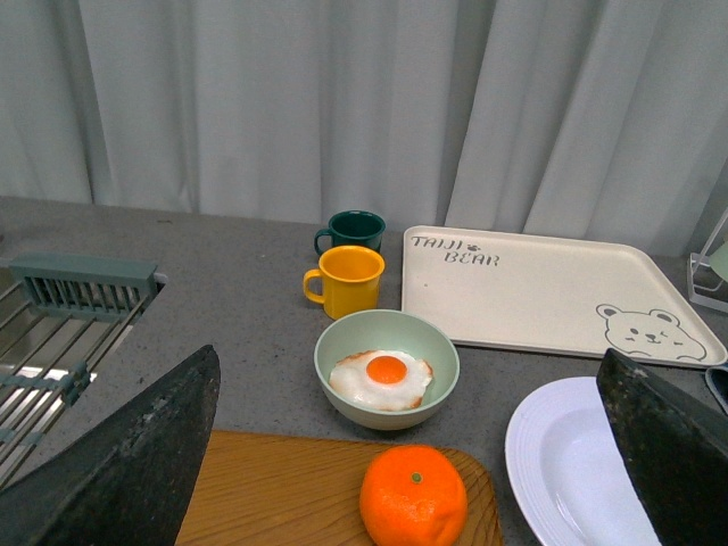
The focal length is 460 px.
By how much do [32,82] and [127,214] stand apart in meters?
0.227

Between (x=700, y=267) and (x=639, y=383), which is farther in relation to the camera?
(x=700, y=267)

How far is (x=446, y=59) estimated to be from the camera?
0.596 m

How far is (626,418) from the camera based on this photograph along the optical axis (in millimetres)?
89

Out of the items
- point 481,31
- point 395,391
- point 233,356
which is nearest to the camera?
point 395,391

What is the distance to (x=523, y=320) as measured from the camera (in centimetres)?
56.9

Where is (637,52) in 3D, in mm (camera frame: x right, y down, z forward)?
(345, -285, 565)

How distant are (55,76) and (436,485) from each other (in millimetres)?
766

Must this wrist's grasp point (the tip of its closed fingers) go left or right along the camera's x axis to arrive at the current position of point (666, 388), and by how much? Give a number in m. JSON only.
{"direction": "right", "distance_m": 0.046}

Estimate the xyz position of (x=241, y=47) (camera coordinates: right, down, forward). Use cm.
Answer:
(-16.6, -31.9, 61.8)

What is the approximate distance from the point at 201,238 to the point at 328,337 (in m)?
0.361

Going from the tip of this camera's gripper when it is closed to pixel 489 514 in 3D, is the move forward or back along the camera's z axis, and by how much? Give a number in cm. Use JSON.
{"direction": "forward", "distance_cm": 24.6}

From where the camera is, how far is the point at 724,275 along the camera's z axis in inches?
23.97

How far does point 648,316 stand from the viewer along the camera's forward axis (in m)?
0.589

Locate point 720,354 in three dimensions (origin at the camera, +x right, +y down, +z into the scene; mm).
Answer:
(420, 88, 529)

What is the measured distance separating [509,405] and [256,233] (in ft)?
1.521

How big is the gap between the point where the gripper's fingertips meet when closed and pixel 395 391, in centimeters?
33.6

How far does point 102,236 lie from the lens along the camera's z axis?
2.300 feet

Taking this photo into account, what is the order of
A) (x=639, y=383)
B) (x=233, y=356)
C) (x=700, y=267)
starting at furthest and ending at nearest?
(x=700, y=267), (x=233, y=356), (x=639, y=383)

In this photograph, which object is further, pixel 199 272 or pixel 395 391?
pixel 199 272

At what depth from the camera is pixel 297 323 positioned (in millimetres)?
540

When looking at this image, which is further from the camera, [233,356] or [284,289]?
[284,289]

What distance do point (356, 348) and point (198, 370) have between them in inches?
15.30

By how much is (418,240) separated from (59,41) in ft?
1.976

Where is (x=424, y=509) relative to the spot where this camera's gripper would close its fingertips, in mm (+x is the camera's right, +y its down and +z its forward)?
(30, 130, 191)

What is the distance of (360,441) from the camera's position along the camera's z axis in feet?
1.295

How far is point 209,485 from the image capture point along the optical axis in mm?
352
